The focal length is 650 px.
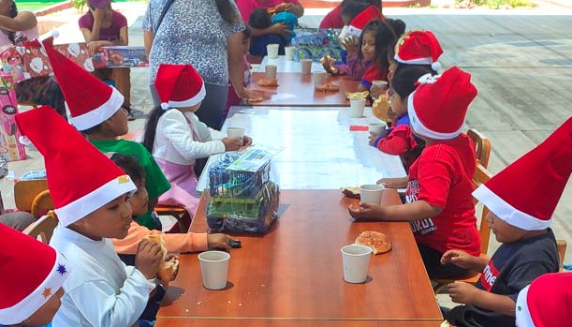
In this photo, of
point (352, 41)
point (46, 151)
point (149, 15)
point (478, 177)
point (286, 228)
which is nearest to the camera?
point (46, 151)

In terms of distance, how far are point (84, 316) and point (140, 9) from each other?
1817 cm

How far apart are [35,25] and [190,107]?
359 centimetres

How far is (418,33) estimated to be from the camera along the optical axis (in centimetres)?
463

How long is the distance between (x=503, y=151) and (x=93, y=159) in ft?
18.8

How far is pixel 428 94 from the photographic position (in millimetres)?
3188

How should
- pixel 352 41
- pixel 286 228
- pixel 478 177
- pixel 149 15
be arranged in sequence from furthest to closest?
pixel 352 41 → pixel 149 15 → pixel 478 177 → pixel 286 228

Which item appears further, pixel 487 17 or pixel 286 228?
pixel 487 17

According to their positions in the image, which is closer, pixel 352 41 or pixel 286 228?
pixel 286 228

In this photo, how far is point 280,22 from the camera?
747 centimetres

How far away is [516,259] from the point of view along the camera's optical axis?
2.49 m

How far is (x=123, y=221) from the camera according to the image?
8.03ft

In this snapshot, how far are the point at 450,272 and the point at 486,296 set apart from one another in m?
0.96

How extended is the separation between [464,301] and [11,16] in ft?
18.8

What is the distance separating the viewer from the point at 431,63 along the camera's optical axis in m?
4.71

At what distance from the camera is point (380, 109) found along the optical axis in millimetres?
4571

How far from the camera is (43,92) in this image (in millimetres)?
6674

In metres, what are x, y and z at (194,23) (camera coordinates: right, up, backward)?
(-0.64, 0.97, -4.56)

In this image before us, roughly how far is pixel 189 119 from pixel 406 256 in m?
1.95

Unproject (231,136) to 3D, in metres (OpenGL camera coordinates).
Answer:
(-0.34, 0.17, -4.04)

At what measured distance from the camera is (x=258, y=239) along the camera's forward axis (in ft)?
9.35

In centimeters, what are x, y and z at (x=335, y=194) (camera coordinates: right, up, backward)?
(26, -16, -337)

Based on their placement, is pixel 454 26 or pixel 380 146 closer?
pixel 380 146
